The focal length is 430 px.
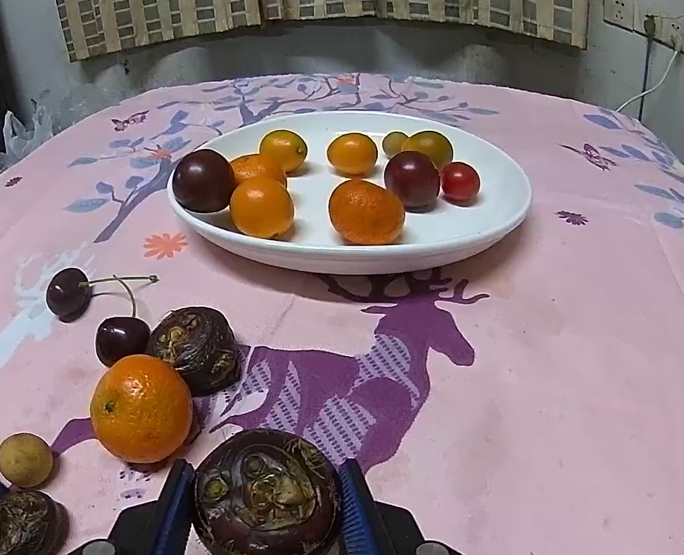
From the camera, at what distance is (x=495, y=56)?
93.0cm

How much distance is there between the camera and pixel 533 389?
17.4 cm

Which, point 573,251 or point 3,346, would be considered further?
point 573,251

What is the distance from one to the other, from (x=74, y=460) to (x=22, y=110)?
1.756 m

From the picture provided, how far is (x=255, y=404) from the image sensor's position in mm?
173

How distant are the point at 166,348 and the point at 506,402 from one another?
147 mm

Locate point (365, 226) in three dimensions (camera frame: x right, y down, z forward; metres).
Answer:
(0.013, -0.028, 0.234)

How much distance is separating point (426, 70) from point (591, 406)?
1.026 metres

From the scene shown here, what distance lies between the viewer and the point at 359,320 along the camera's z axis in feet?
0.686

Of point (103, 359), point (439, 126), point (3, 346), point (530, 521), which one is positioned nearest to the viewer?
point (530, 521)

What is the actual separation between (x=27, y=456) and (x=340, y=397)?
0.133 meters

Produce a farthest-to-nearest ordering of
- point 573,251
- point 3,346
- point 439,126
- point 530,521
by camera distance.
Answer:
1. point 439,126
2. point 573,251
3. point 3,346
4. point 530,521

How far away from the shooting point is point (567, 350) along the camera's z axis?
0.191 m

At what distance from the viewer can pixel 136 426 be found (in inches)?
5.22

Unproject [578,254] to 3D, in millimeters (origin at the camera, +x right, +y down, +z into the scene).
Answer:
(155, -21, 254)

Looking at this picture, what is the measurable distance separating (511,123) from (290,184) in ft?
1.019

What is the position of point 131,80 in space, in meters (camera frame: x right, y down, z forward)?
(-0.619, -0.657, 1.158)

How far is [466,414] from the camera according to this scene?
16.5 centimetres

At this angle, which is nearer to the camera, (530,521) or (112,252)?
(530,521)

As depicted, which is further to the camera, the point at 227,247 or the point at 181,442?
the point at 227,247

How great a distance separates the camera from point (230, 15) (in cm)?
85.4

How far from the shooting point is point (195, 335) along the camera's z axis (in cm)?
17.6

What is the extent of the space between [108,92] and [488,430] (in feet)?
4.580
